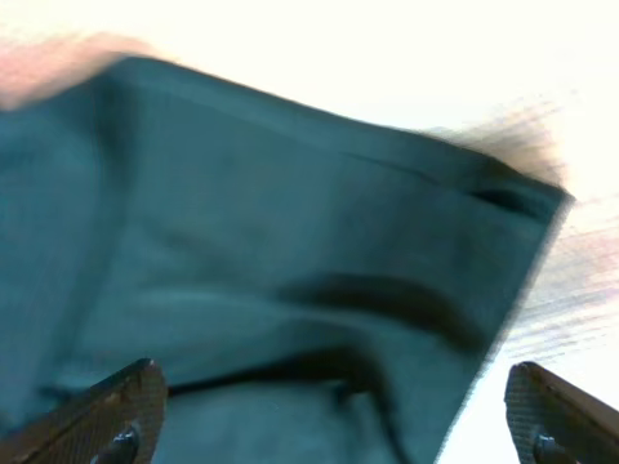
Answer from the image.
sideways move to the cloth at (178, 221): Left 8 cm.
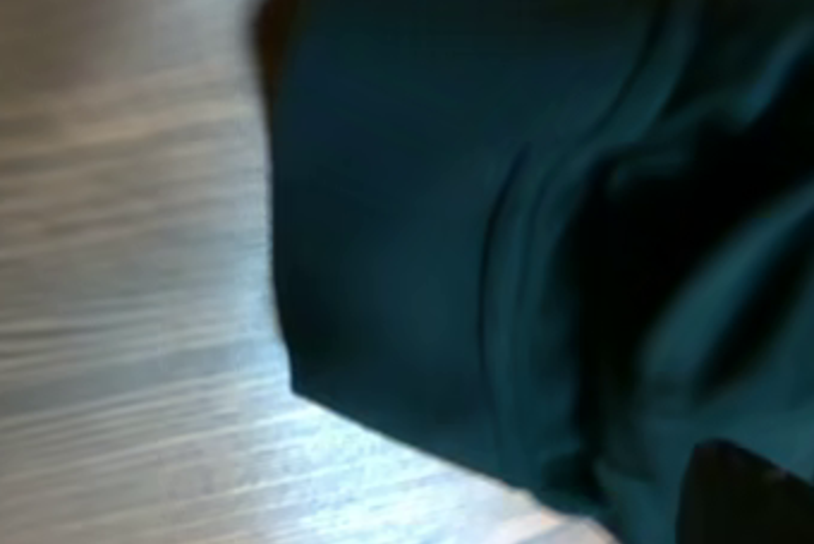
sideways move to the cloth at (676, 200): Right 8 cm.
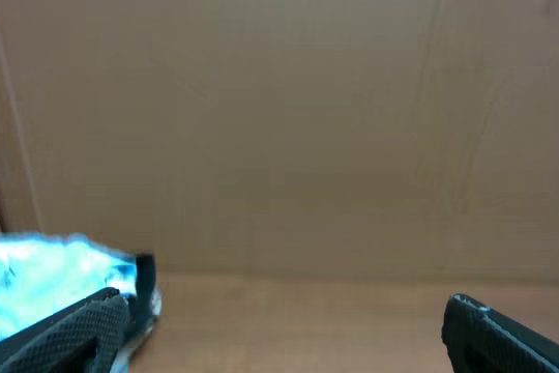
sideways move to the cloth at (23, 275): Left 29 cm.
